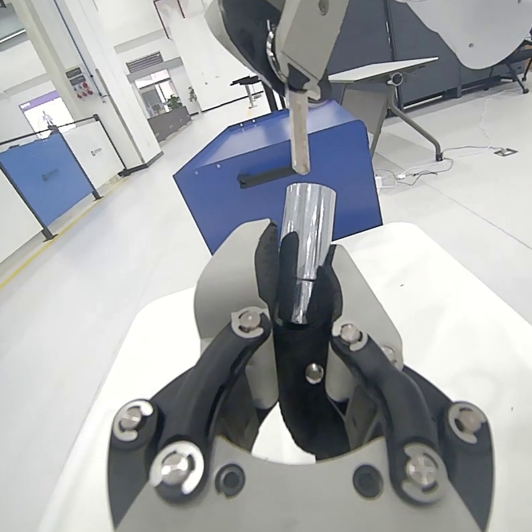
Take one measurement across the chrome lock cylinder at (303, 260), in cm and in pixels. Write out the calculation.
Physical size ≈ 4.9 cm
Endpoints: (296, 321), (313, 183)
Size in the image = √((313 − 296)² + (321 − 183)²) = 139 px
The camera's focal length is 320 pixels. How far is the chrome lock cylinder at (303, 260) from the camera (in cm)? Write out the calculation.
Depth = focal length × physical size ÷ size in the image = 320 × 4.9 ÷ 139 = 11.3 cm
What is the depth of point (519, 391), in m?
0.31
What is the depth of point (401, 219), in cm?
194.0
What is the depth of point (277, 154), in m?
0.65
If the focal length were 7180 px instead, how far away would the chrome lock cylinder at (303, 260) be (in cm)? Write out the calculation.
Depth = focal length × physical size ÷ size in the image = 7180 × 4.9 ÷ 139 = 253.1 cm
